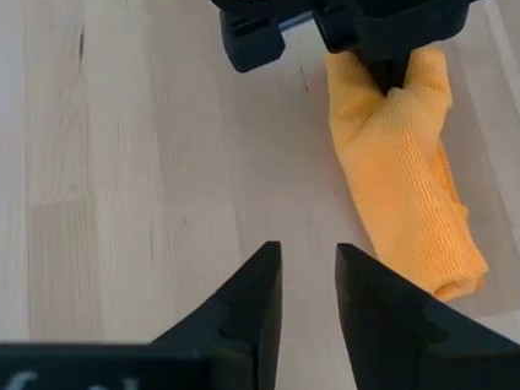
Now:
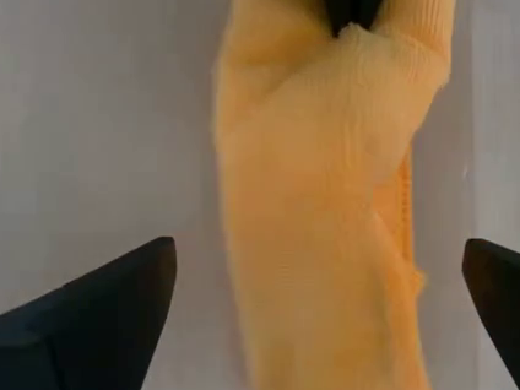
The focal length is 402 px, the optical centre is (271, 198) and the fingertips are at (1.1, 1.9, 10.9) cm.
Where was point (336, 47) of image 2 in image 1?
[387, 100]
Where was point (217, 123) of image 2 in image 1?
[335, 147]
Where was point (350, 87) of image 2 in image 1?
[400, 116]
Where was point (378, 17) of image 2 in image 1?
[405, 81]
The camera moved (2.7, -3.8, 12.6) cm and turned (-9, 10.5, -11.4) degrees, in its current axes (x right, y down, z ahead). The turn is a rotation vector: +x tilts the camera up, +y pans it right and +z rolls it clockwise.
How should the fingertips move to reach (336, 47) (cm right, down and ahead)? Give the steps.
In image 1: (387, 100)
Lens distortion: too large to triangulate
Depth ≈ 14.0 cm
Right of the camera = (x - centre x) * depth / focal length = (336 - 271) * 14.0 / 402 = 2.3 cm
Down from the camera = (y - centre y) * depth / focal length = (47 - 198) * 14.0 / 402 = -5.3 cm
From the fingertips = (right, down, depth) - fingertips = (2.3, -5.3, 14.0) - (1.1, 1.9, 10.9) = (1.2, -7.2, 3.1) cm
Would the fingertips close on that exact spot? no
